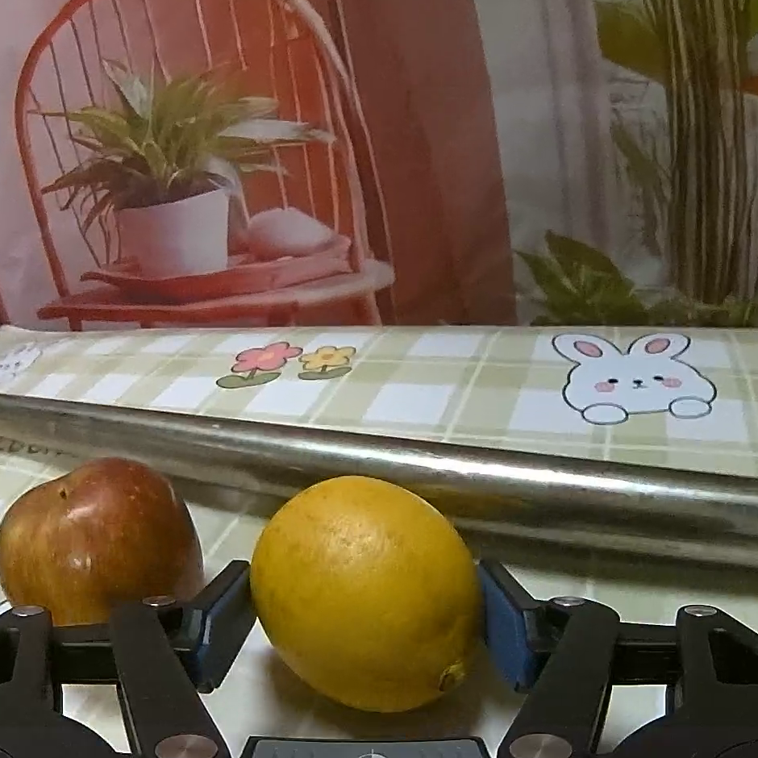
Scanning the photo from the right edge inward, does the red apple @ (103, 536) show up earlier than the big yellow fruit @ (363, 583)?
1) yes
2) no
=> 2
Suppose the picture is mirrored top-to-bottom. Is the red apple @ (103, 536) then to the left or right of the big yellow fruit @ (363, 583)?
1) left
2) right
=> 1
